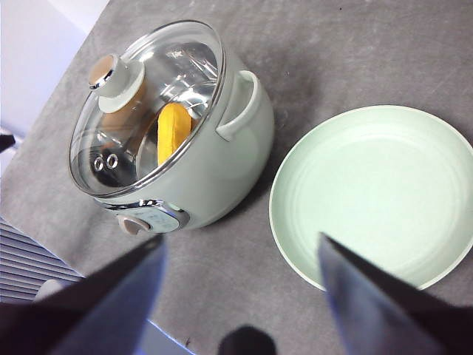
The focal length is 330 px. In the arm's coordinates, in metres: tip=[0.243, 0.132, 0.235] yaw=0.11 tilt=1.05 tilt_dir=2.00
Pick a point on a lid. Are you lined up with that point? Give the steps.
Lid: at (174, 64)
Spot straight below the gripper: (358, 331)
Offset right in the picture ~ -0.158 m
Offset up in the picture ~ 0.320 m
Picture right, in the arm's axes = (cos(yaw), sin(yaw)) = (cos(0.11), sin(0.11)) = (0.994, 0.110)
Picture up, in the arm's axes = (-sin(yaw), cos(yaw)) = (-0.110, 0.994)
Move = offset right * picture right + offset up * picture up = -0.158 * (0.994, 0.110) + 0.320 * (-0.110, 0.994) = (-0.192, 0.301) m
Goal = tip + move = (0.243, 0.132) + (-0.192, 0.301) = (0.051, 0.433) m
Distance to move = sqrt((-0.192)**2 + 0.301**2) = 0.357 m
Lined up (within 0.02 m)? 0.357 >= 0.02, so no
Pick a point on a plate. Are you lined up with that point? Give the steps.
Plate: at (377, 179)
Spot straight below the gripper: (358, 331)
Offset right in the picture ~ 0.047 m
Offset up in the picture ~ 0.138 m
Picture right, in the arm's axes = (cos(yaw), sin(yaw)) = (cos(0.11), sin(0.11)) = (0.994, 0.110)
Picture up, in the arm's axes = (-sin(yaw), cos(yaw)) = (-0.110, 0.994)
Move = offset right * picture right + offset up * picture up = 0.047 * (0.994, 0.110) + 0.138 * (-0.110, 0.994) = (0.032, 0.142) m
Goal = tip + move = (0.243, 0.132) + (0.032, 0.142) = (0.275, 0.274) m
Distance to move = sqrt(0.032**2 + 0.142**2) = 0.146 m
Lined up (within 0.02 m)? 0.146 >= 0.02, so no
